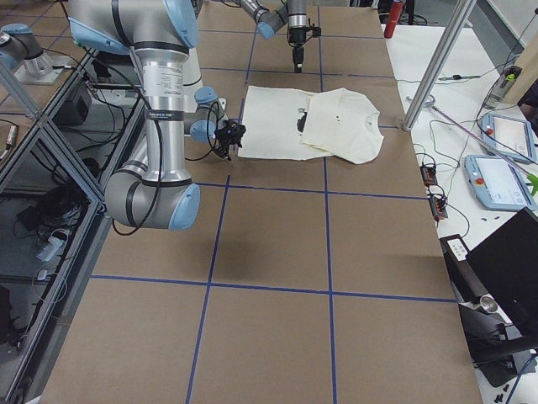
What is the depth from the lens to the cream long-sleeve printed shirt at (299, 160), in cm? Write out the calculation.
Edge pixels: (239, 156), (359, 164)
Real size ≈ 51.1 cm
Size in pixels = √((359 - 239)² + (164 - 156)²) = 120 px
Focal length ≈ 310 px
Depth = focal length × real size / size in pixels = 310 × 51.1 / 120 = 132.0 cm
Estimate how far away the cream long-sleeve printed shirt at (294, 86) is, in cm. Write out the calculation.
Edge pixels: (243, 86), (344, 87)
Real size ≈ 52.0 cm
Size in pixels = √((344 - 243)² + (87 - 86)²) = 101 px
Depth = focal length × real size / size in pixels = 310 × 52.0 / 101 = 159.6 cm
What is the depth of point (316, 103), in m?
1.54
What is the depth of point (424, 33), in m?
2.17
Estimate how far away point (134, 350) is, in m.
0.91
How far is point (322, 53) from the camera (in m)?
1.82
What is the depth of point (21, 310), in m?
1.69
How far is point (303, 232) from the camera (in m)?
1.14
